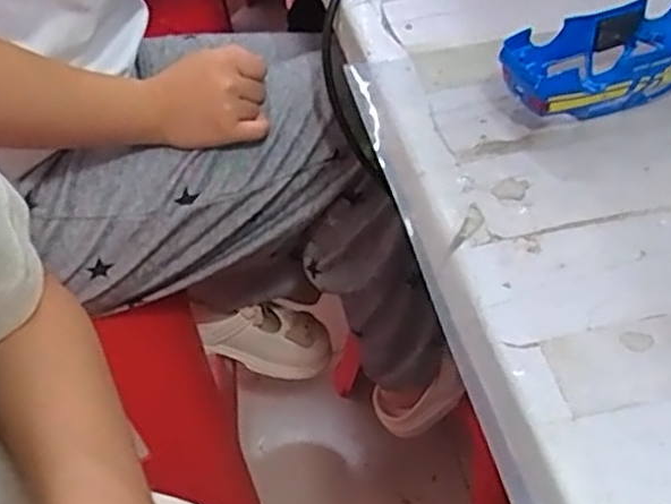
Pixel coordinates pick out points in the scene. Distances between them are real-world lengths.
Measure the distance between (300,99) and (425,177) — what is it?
0.258 meters

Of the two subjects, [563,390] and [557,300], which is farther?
[557,300]

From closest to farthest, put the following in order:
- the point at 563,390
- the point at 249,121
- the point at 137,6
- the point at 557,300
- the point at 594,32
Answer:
the point at 563,390, the point at 557,300, the point at 594,32, the point at 249,121, the point at 137,6

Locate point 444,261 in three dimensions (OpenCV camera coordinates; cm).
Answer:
(5.2, 0.5, 34.5)

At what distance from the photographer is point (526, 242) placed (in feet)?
1.117

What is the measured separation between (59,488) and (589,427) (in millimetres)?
191

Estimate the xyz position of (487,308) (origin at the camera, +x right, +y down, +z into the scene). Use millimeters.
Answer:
(67, 25, 317)

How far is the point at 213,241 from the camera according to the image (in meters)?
0.632

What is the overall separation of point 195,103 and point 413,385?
44.7 cm

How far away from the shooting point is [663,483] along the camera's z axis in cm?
25.4

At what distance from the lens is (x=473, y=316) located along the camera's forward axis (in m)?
0.317

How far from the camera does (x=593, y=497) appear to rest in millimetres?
250

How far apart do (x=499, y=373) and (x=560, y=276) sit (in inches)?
2.39

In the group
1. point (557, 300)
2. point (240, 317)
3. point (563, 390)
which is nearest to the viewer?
point (563, 390)

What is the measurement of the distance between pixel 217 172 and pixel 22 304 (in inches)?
11.88

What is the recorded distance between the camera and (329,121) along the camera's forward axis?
2.019 feet

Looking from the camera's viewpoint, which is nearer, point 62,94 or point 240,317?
point 62,94

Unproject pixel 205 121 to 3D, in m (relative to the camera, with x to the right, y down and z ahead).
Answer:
(-0.101, -0.100, 0.570)

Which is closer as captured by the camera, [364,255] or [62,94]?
[62,94]

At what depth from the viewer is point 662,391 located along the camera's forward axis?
279 millimetres

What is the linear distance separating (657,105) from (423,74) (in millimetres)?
138

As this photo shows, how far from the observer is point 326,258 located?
0.704m

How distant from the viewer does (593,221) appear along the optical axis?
0.347 m
